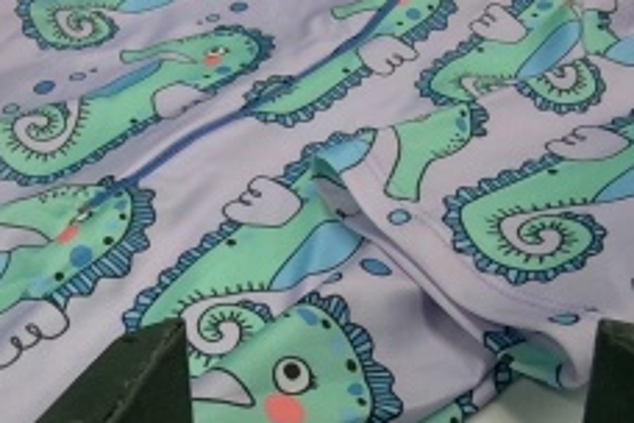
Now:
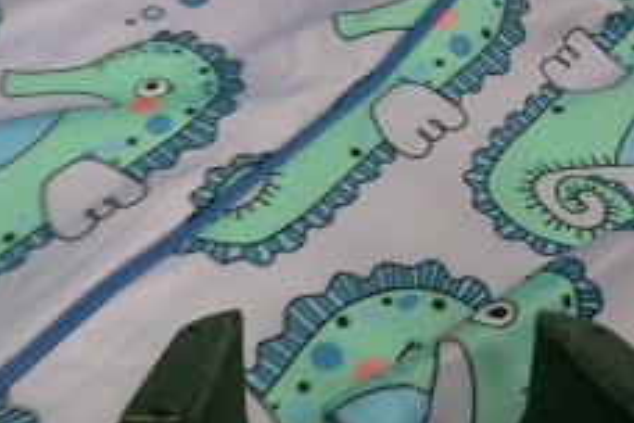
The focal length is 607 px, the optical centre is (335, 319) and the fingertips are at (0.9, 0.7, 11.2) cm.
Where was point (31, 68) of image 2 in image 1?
[138, 48]
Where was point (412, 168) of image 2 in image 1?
[382, 80]
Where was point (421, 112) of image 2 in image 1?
[388, 50]
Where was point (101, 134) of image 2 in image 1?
[186, 72]
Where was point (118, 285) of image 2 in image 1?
[201, 133]
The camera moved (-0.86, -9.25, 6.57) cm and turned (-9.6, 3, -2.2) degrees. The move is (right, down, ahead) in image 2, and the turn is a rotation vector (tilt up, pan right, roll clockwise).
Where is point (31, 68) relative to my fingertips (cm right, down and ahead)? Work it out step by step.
In image 1: (138, 48)
Lens distortion: small
Without the rotation = (138, 48) rotated by (9.6, -3, 2.2) degrees = (94, -102)
Disparity in y = -102 - 68 = -170 px
Pixels from centre = -102 - 319 = -421 px
Depth = (focal length × move down - pixels from centre × move ahead) / disparity = (607 × (-9.25) - (-421) × 6.57) / (-170) = (-5614.75 - (-2765.97)) / (-170) = -2848.78 / (-170) = 16.8 cm
Right of the camera = (x - centre x) × depth / focal length = (31 - 335) × 16.8 / 607 = -8.4 cm
Down from the camera = (y - centre y) × depth / focal length = (68 - 319) × 16.8 / 607 = -6.9 cm
From the fingertips = (right, down, depth) - fingertips = (-8.4, -6.9, 16.8) - (0.9, 0.7, 11.2) = (-9.3, -7.6, 5.6) cm
Between the fingers? no
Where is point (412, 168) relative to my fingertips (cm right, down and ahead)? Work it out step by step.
In image 1: (382, 80)
Lens distortion: small
Without the rotation = (382, 80) rotated by (9.6, -3, 2.2) degrees = (365, -44)
Disparity in y = -44 - 168 = -212 px
Pixels from centre = -44 - 319 = -363 px
Depth = (focal length × move down - pixels from centre × move ahead) / disparity = (607 × (-9.25) - (-363) × 6.57) / (-212) = (-5614.75 - (-2384.91)) / (-212) = -3229.84 / (-212) = 15.2 cm
Right of the camera = (x - centre x) × depth / focal length = (412 - 335) × 15.2 / 607 = 1.9 cm
Down from the camera = (y - centre y) × depth / focal length = (168 - 319) × 15.2 / 607 = -3.8 cm
From the fingertips = (right, down, depth) - fingertips = (1.9, -3.8, 15.2) - (0.9, 0.7, 11.2) = (1.0, -4.5, 4.0) cm
Between the fingers? no
